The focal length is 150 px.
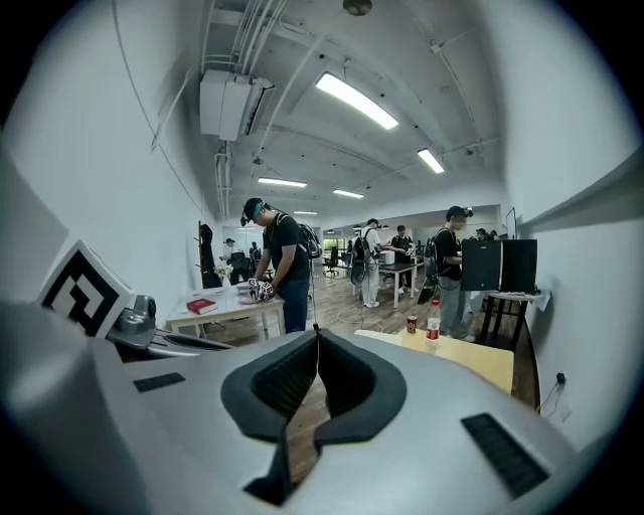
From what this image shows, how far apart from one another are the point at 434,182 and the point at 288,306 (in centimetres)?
517.0

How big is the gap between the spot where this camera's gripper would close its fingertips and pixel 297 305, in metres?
1.305

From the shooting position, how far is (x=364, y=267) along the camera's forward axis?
265.9 centimetres

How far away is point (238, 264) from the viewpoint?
3.138m

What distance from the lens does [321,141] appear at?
2.746 meters

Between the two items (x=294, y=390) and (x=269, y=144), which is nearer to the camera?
(x=294, y=390)

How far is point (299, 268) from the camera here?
1.382 metres

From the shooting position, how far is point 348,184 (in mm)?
5502

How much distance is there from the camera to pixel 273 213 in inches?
53.49

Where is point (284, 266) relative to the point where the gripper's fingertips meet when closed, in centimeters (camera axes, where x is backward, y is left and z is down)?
(-116.8, 29.7, 5.0)

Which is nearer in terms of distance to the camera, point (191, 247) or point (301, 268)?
point (301, 268)

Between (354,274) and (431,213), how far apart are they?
3545 millimetres

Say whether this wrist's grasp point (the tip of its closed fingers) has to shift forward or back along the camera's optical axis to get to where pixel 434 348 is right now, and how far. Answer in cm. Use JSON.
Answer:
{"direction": "forward", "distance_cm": 45.7}

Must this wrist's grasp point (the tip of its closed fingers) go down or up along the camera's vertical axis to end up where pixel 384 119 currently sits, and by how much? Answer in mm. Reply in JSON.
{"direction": "up", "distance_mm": 1781}

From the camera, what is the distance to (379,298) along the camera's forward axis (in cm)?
317.2

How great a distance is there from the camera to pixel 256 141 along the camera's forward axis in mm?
2810

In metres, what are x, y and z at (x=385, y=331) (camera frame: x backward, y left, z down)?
(-1.876, -0.910, 1.072)

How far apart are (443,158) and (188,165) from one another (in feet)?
16.782

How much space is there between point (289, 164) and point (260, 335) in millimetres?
4260

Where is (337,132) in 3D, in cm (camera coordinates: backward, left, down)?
(-253.5, -34.9, -241.0)

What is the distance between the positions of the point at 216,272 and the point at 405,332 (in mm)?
1964

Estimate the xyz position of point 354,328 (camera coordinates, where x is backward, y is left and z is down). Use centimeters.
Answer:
(-207.7, -51.0, 109.5)

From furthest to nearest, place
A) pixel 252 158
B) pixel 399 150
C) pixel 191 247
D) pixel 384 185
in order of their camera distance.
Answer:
pixel 384 185 > pixel 252 158 > pixel 399 150 > pixel 191 247

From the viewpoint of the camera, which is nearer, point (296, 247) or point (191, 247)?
point (296, 247)

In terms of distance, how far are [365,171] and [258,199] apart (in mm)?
4325

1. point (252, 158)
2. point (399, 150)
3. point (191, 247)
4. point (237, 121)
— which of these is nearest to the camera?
point (237, 121)

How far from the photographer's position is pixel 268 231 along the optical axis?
142.1 centimetres
